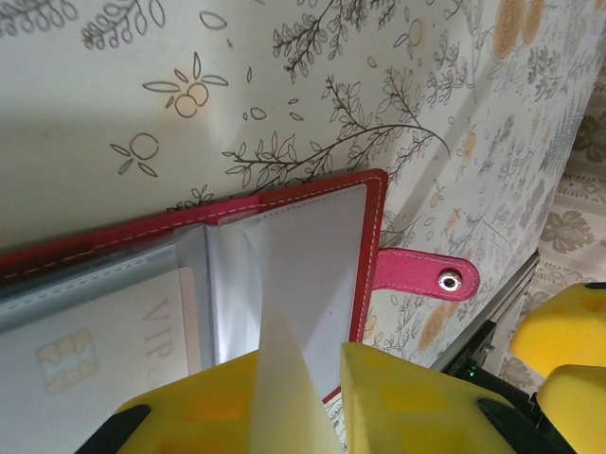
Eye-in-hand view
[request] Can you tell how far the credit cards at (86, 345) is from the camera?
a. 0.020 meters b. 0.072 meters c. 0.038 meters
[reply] b
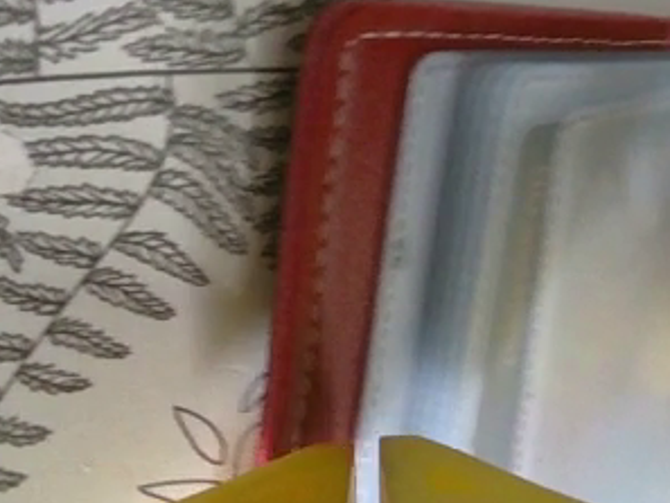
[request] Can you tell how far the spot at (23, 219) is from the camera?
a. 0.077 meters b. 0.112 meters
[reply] a
